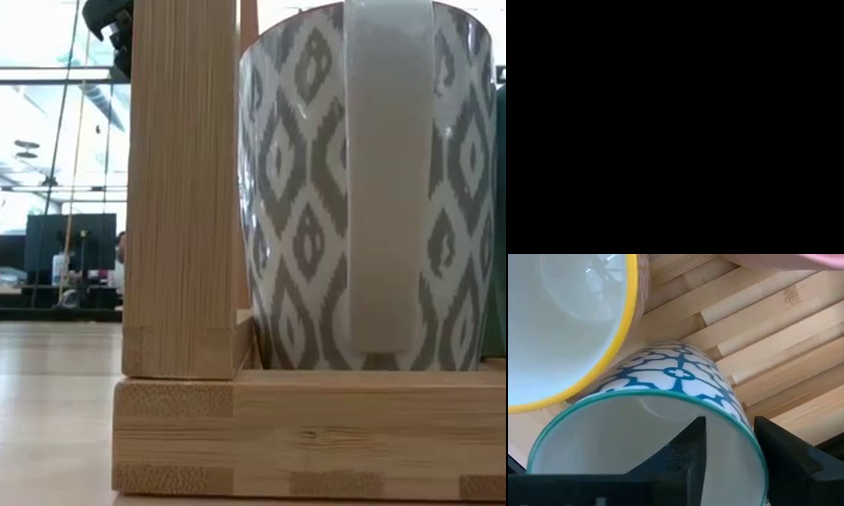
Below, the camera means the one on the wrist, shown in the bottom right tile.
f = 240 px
Query: Give the straight-line distance between the teal-patterned white mug near (663,391) and the tool tip. Answer in cm.
Result: 4.8 centimetres.
